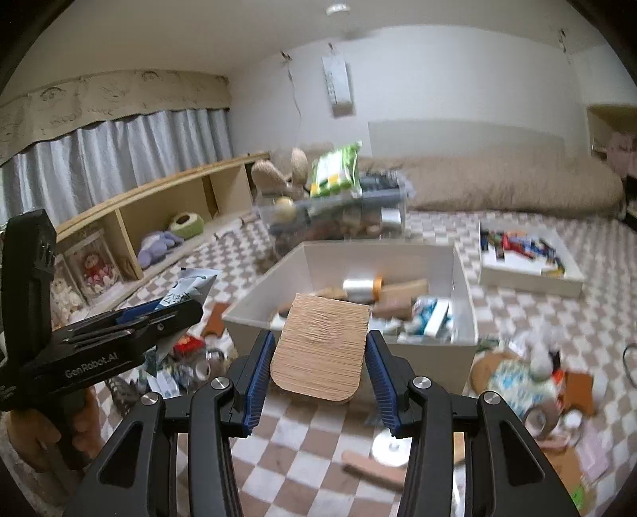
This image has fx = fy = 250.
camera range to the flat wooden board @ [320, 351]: 11.1cm
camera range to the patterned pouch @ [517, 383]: 20.3cm
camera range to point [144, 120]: 77.0cm
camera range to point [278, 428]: 26.0cm
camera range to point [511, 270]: 39.0cm
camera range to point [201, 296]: 16.8cm
